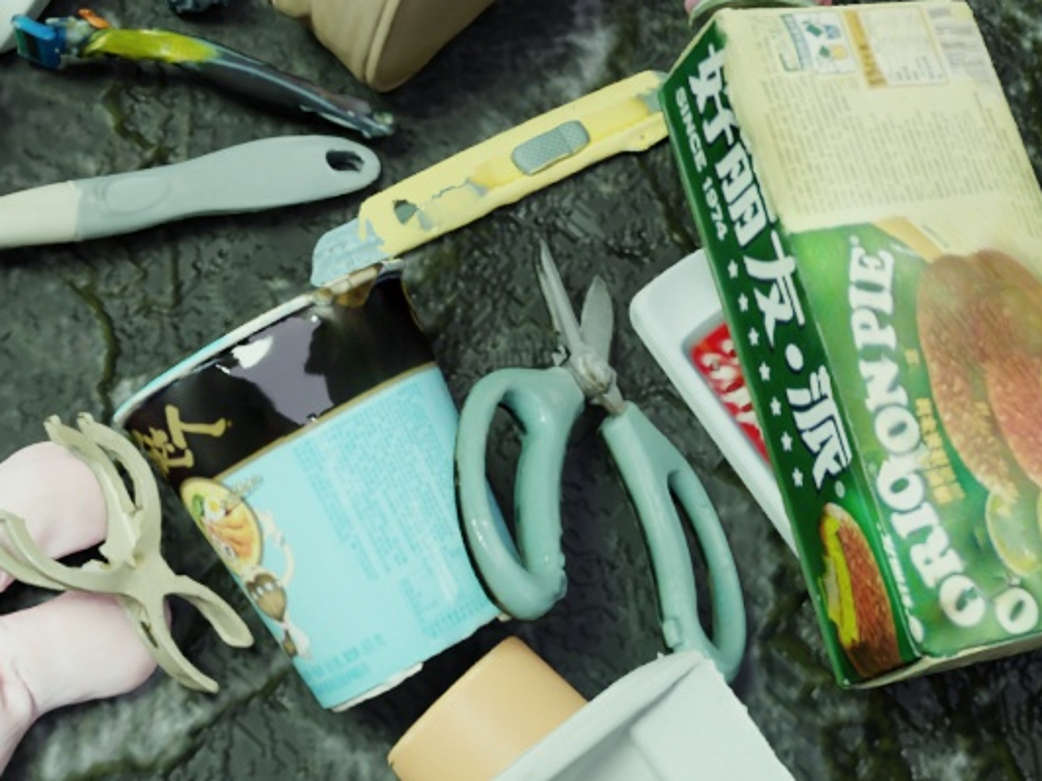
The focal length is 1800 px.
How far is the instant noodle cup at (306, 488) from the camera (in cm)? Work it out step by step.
Edges: (238, 326), (448, 650)
Actual size across the view ≈ 12.8 cm
Size in pixels = sqrt((448 - 238)^2 + (650 - 326)^2) = 386 px
Depth = focal length * actual size / size in pixels = 1800 * 12.8 / 386 = 59.7 cm
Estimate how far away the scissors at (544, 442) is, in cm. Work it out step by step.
Edges: (541, 250), (740, 664)
Actual size across the view ≈ 16.0 cm
Size in pixels = sqrt((740 - 541)^2 + (664 - 250)^2) = 459 px
Depth = focal length * actual size / size in pixels = 1800 * 16.0 / 459 = 62.7 cm
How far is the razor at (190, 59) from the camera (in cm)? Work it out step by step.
Edges: (14, 34), (393, 119)
Actual size across the view ≈ 14.3 cm
Size in pixels = sqrt((393 - 14)^2 + (119 - 34)^2) = 388 px
Depth = focal length * actual size / size in pixels = 1800 * 14.3 / 388 = 66.3 cm
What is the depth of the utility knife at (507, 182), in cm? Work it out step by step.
Edges: (312, 257), (662, 104)
Actual size across the view ≈ 14.7 cm
Size in pixels = sqrt((662 - 312)^2 + (257 - 104)^2) = 382 px
Depth = focal length * actual size / size in pixels = 1800 * 14.7 / 382 = 69.3 cm
